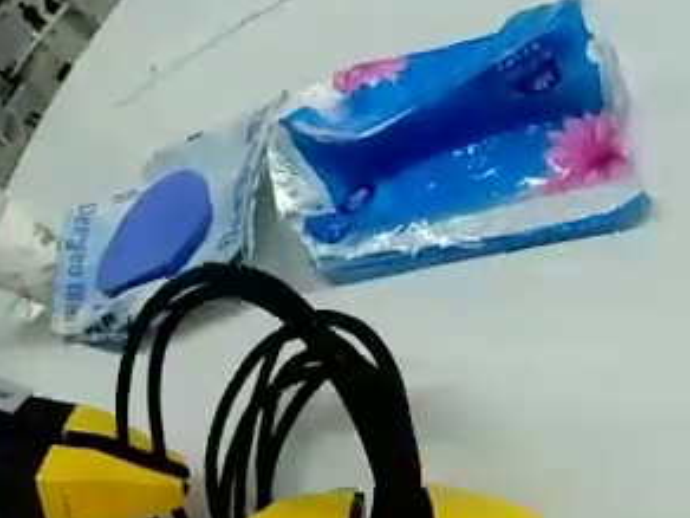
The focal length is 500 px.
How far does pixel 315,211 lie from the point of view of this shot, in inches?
7.8 inches
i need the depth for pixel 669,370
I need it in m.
0.111 metres
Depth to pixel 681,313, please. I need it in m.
0.116 metres
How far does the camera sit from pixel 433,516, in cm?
8.7 centimetres
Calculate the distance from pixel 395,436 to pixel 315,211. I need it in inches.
4.4 inches
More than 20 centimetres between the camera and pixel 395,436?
no
